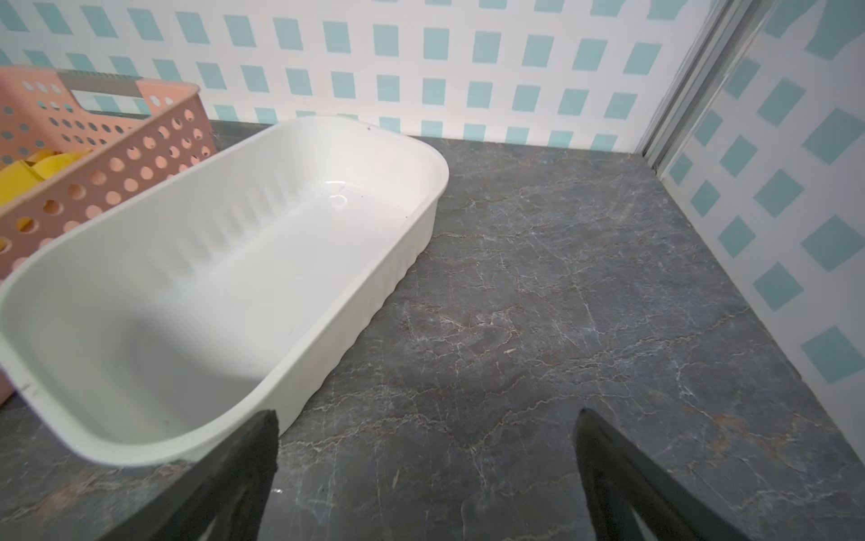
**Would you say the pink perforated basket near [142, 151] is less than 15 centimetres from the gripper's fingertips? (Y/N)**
N

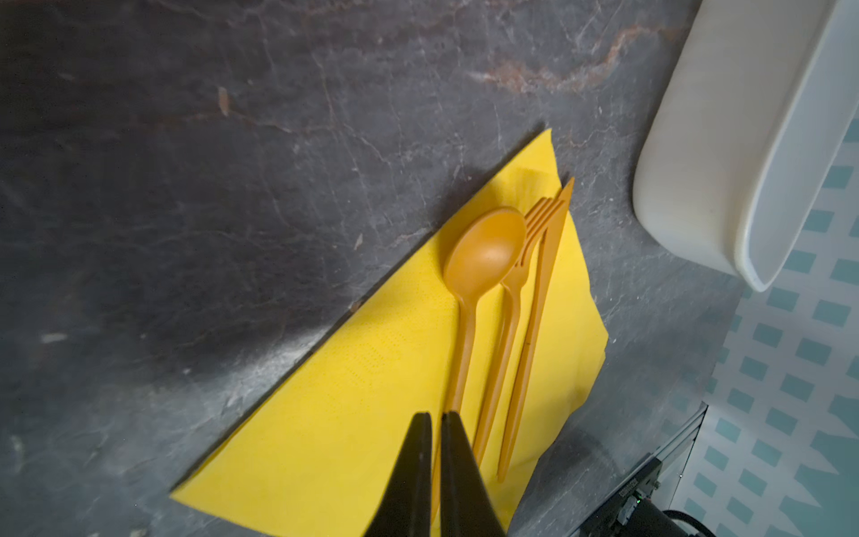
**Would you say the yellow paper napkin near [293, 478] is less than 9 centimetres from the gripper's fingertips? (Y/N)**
Y

